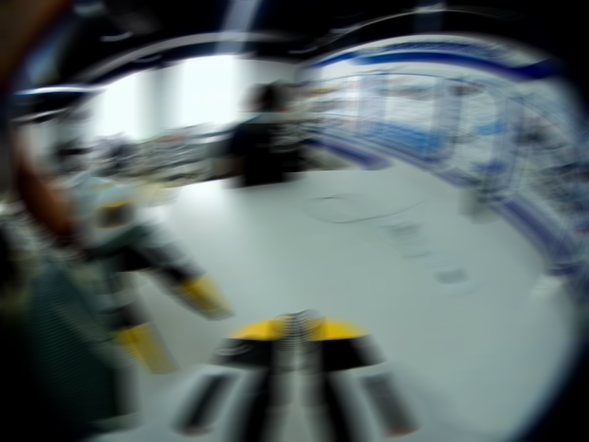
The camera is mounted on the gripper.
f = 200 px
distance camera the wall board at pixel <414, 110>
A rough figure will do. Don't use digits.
One hundred seventy-three centimetres.
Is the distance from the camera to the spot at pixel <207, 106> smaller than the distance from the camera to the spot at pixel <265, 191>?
No.
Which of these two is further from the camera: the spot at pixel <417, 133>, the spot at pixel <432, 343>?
The spot at pixel <417, 133>.
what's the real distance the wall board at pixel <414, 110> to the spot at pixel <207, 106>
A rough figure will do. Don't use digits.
Three hundred ninety centimetres.
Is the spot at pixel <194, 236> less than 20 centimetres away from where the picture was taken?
No.
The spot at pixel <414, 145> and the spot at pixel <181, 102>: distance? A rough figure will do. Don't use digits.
Four hundred thirty-nine centimetres.
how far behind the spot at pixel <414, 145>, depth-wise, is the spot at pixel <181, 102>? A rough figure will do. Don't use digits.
One hundred four centimetres.
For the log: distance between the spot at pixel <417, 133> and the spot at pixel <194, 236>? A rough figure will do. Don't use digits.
Two hundred forty-nine centimetres.
